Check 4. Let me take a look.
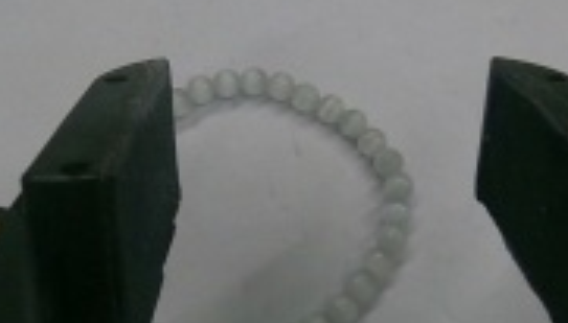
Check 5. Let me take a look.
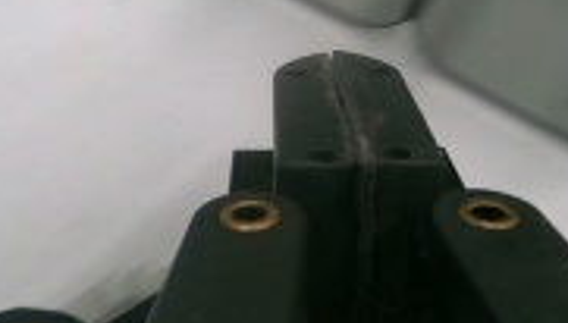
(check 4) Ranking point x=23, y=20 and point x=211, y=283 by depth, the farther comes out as point x=23, y=20.
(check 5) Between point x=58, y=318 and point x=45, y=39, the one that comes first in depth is point x=58, y=318.
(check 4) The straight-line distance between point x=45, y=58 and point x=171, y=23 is 2.9 cm.
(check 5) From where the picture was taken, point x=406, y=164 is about 8.5 cm away.
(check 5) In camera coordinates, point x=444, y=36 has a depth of 19.6 cm.
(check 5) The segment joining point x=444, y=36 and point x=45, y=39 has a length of 11.0 cm.
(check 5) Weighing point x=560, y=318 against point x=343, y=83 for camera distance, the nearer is point x=560, y=318.
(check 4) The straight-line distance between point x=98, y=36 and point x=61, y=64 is 1.1 cm.
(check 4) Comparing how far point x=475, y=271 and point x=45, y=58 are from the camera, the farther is point x=45, y=58.
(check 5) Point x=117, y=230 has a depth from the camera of 15.5 cm.
